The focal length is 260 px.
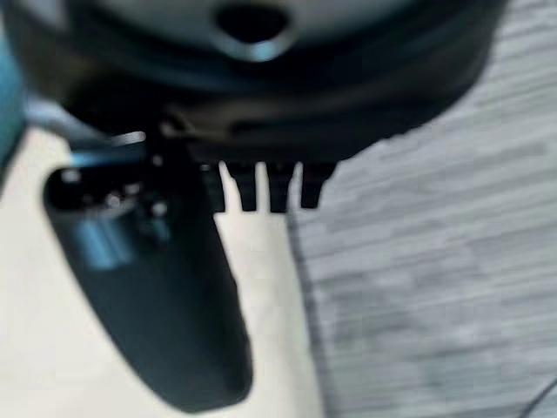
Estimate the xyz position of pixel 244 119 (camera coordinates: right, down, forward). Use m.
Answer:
(-0.007, -0.019, 0.051)

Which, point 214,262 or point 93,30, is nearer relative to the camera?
point 93,30

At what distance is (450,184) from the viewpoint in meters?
0.803

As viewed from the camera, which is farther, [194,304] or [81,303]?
[81,303]

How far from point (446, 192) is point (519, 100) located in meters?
0.381

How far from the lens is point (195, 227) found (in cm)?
6.1

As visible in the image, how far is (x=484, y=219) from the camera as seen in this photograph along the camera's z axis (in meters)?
0.745

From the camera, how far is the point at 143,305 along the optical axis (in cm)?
5.7

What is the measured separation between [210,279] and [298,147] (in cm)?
4.0

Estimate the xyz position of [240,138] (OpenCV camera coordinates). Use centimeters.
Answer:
(-0.9, -1.8, 6.0)

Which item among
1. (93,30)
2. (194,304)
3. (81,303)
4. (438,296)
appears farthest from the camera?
(438,296)

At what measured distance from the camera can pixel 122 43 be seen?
1.52 inches

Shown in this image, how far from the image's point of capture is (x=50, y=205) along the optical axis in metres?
0.049

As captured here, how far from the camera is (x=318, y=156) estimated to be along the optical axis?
73 mm

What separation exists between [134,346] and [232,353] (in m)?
0.026

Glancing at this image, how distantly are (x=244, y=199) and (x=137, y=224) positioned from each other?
0.080 meters

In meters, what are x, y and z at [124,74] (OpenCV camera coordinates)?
(-0.024, -0.023, 0.041)

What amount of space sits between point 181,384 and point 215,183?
0.088 metres

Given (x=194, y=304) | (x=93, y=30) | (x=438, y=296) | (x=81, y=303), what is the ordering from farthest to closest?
(x=438, y=296) → (x=81, y=303) → (x=194, y=304) → (x=93, y=30)

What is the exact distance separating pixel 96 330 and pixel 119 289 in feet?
1.138

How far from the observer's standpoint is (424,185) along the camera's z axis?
2.681 ft

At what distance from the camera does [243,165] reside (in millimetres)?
101

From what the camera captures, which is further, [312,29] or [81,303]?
[81,303]
